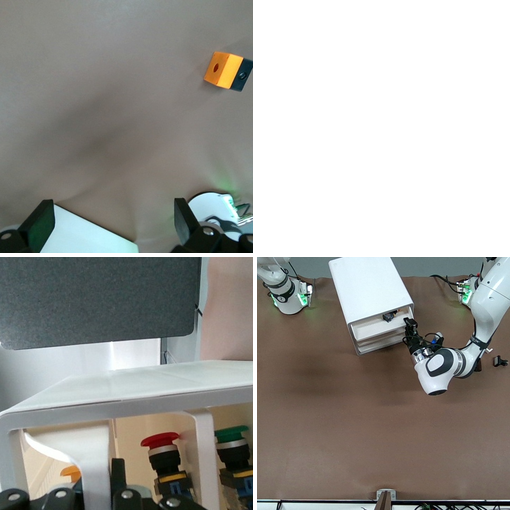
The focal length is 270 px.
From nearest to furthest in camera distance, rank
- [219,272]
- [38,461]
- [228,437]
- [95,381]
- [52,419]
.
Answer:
[52,419] < [38,461] < [228,437] < [95,381] < [219,272]

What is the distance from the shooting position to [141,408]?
0.173m

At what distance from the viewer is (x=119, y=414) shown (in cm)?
17.3

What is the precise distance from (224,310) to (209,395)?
14.54 inches

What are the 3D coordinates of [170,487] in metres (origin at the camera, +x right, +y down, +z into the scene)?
(0.038, 0.091, 0.239)

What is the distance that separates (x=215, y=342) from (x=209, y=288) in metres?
0.113

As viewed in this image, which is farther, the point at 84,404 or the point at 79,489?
the point at 84,404

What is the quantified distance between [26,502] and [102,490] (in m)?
0.035

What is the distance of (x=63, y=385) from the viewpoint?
311 mm

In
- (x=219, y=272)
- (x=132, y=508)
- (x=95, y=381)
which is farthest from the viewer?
(x=219, y=272)

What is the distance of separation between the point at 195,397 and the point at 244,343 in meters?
0.304

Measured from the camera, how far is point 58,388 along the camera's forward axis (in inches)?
11.02

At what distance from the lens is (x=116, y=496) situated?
4.63 inches

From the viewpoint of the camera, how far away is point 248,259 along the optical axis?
400mm

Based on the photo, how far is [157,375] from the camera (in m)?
0.307

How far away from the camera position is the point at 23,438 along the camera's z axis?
18.5 centimetres

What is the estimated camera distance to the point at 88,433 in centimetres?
17.7

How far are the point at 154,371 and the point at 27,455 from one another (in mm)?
208

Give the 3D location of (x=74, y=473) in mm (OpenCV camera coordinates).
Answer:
(-47, 82, 248)

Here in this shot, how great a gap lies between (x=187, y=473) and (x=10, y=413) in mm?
160

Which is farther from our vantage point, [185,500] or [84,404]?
[84,404]

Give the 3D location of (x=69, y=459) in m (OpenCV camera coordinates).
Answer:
(-0.030, 0.039, 0.142)

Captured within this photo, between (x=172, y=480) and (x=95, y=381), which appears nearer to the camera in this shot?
(x=172, y=480)
